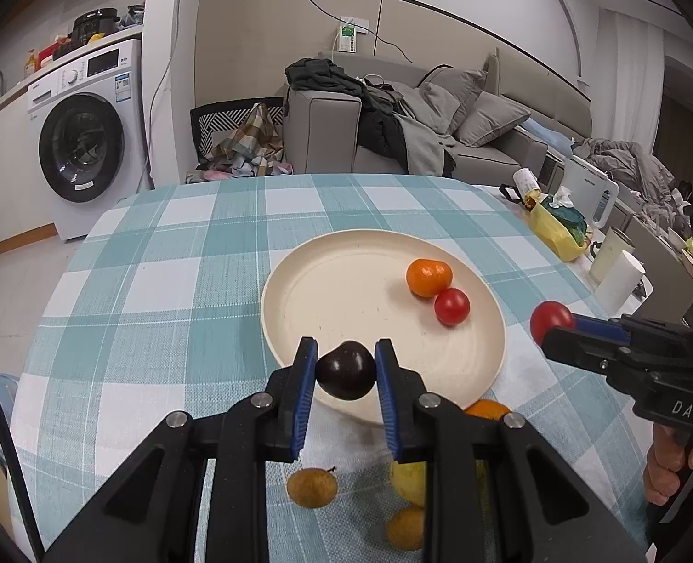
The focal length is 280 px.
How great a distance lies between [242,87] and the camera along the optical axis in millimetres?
1328

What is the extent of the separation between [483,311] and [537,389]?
0.103m

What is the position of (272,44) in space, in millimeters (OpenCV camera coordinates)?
(-435, -1382, 1182)

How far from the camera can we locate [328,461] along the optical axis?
0.169 meters

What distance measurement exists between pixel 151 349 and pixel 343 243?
234 millimetres

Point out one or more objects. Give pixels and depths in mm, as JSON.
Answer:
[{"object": "cream plate", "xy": [353, 279], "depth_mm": 300}, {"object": "mandarin", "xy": [429, 276], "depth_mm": 269}, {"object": "dark plum", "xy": [346, 371], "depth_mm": 118}, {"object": "longan", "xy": [311, 486], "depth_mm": 134}, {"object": "yellow-green pear", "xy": [411, 483], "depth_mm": 127}, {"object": "small red tomato", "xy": [452, 307], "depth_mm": 253}]

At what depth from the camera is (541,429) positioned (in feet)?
0.616

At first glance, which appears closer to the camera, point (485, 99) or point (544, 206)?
point (544, 206)

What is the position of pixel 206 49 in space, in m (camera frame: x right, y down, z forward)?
(-0.814, -1.330, 1.064)

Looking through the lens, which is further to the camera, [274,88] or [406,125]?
[274,88]

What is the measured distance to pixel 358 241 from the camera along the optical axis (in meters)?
0.328

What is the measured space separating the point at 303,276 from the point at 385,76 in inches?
67.81

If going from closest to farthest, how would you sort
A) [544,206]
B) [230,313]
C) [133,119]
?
[230,313] → [544,206] → [133,119]

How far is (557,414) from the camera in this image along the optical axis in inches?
7.78

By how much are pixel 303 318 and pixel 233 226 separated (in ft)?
0.629

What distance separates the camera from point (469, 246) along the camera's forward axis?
39.1 cm

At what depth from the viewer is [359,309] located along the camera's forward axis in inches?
10.74

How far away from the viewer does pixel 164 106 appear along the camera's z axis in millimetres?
844
